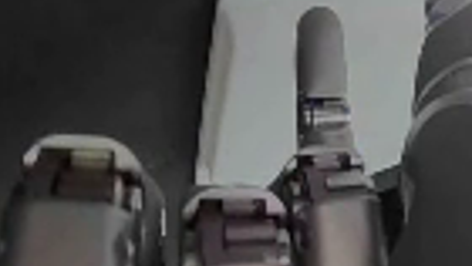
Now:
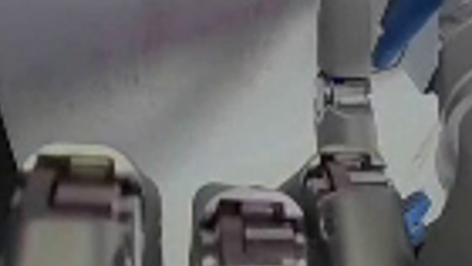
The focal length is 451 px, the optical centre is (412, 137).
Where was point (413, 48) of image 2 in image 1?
out of view
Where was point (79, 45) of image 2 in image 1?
out of view
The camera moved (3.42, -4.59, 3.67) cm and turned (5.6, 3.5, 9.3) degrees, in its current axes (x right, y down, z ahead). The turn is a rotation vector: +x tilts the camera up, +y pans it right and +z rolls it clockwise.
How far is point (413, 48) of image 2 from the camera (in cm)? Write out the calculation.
Match in image 1: out of view, so can't triangulate
Depth by eye ≈ 17.7 cm
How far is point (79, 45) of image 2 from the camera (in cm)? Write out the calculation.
Match in image 1: out of view, so can't triangulate
Depth by eye ≈ 8.8 cm
